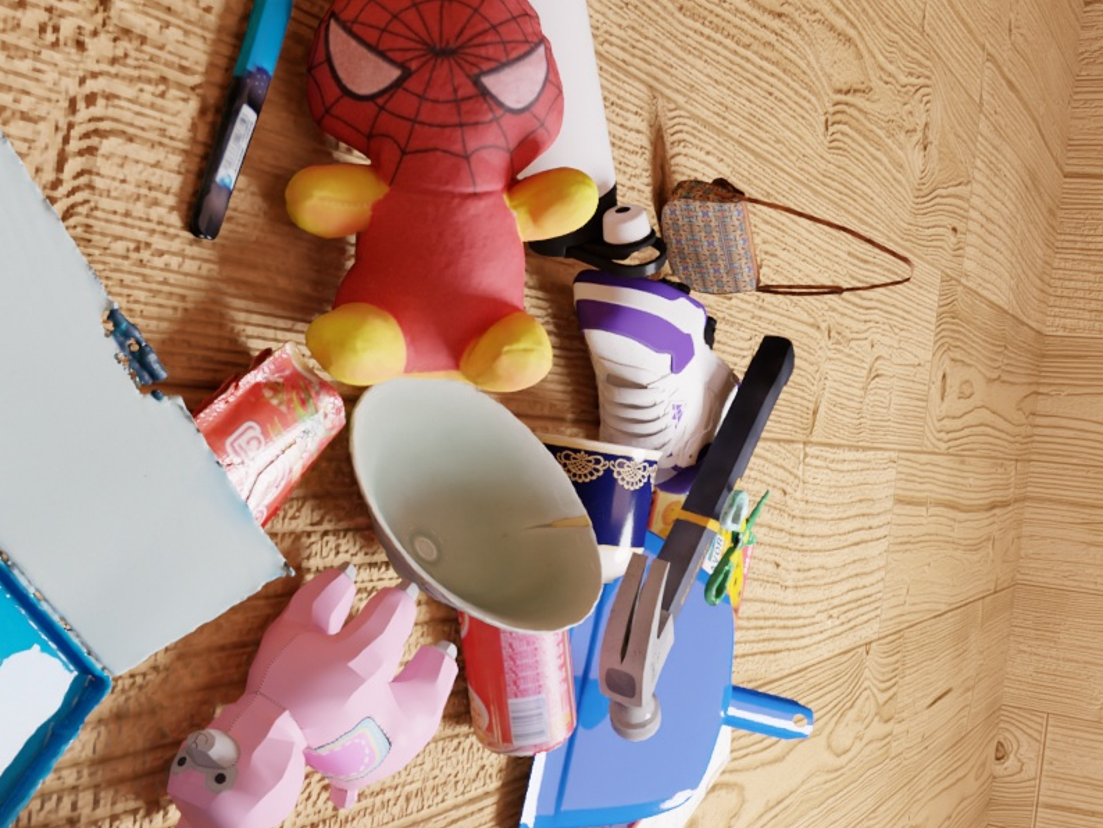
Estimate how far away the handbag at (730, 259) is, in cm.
94.6
